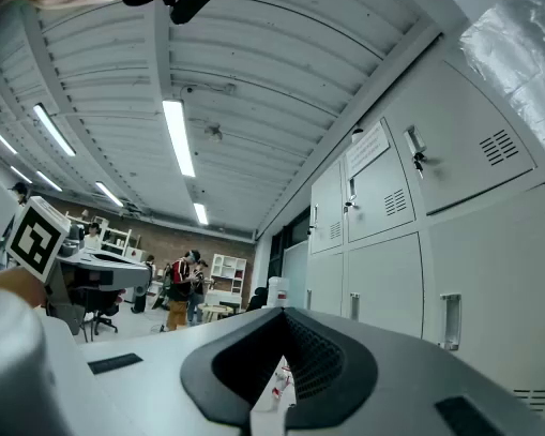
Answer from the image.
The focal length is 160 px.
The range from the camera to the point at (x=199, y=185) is 315 cm.
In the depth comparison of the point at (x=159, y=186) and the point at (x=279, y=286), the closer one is the point at (x=279, y=286).
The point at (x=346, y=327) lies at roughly 7 cm from the camera.
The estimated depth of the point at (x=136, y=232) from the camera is 421 cm.
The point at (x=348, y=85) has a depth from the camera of 121 cm.
